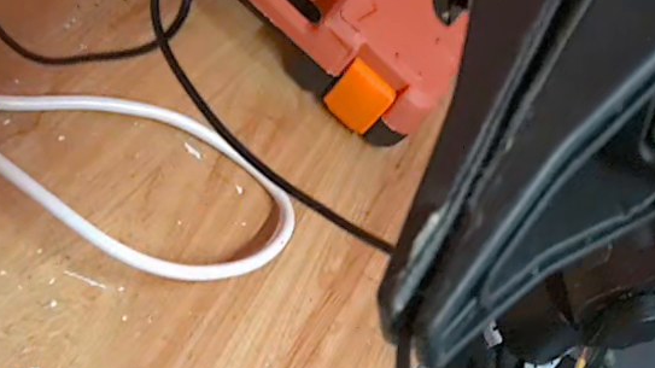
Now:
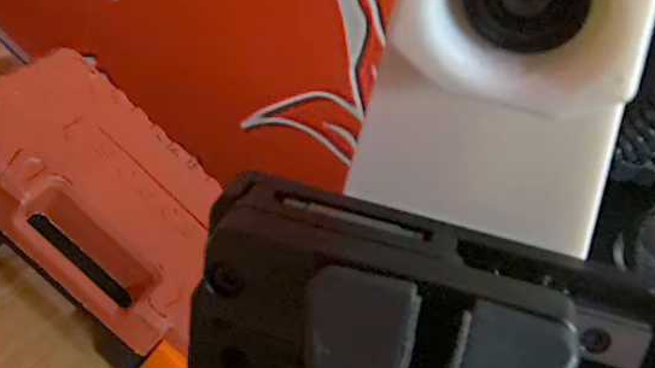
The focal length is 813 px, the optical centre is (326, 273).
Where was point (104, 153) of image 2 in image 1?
out of view
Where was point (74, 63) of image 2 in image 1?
out of view
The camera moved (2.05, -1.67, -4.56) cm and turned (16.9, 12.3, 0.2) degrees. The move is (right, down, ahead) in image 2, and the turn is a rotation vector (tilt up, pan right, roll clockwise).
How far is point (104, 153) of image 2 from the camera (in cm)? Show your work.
In image 1: out of view, so can't triangulate
Depth ≈ 62.3 cm
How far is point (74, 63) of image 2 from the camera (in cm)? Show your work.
In image 1: out of view, so can't triangulate
Depth ≈ 66.8 cm
